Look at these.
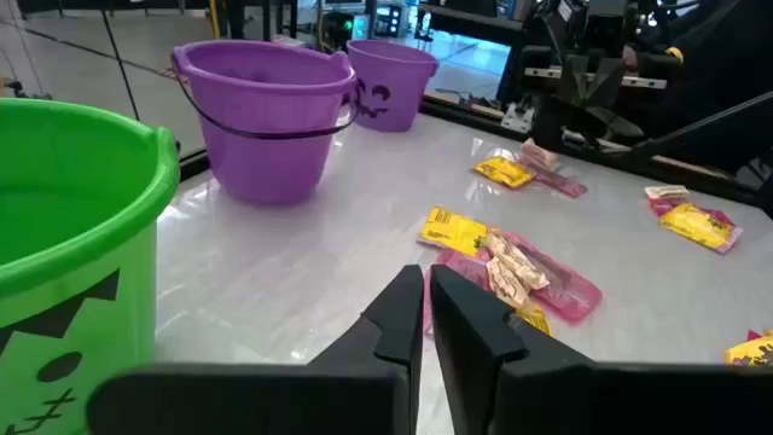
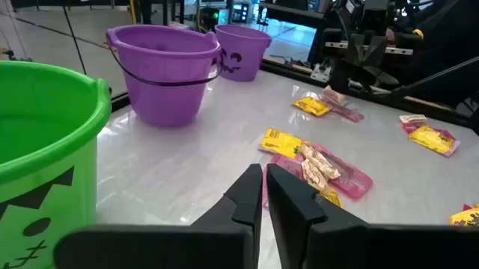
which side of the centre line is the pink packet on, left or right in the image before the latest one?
Right.

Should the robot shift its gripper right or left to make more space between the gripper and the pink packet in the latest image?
Left.

